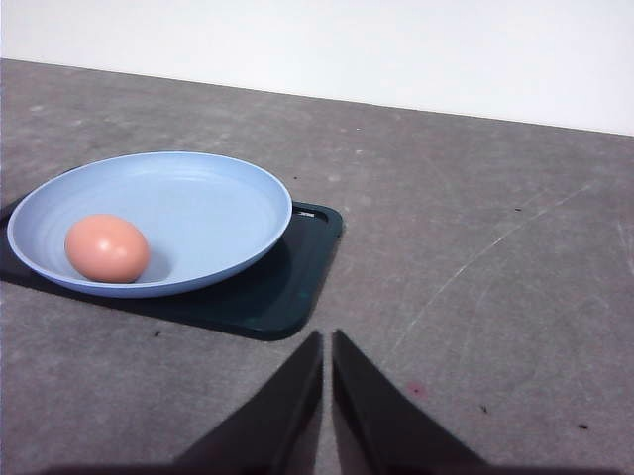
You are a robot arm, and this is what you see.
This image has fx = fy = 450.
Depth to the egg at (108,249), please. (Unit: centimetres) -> 28.0 centimetres
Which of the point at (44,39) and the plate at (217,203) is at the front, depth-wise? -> the plate at (217,203)
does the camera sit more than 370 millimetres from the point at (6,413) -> no
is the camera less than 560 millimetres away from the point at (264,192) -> yes
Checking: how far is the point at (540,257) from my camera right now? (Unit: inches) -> 15.0 inches
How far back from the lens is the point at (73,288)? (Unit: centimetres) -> 27.0 centimetres
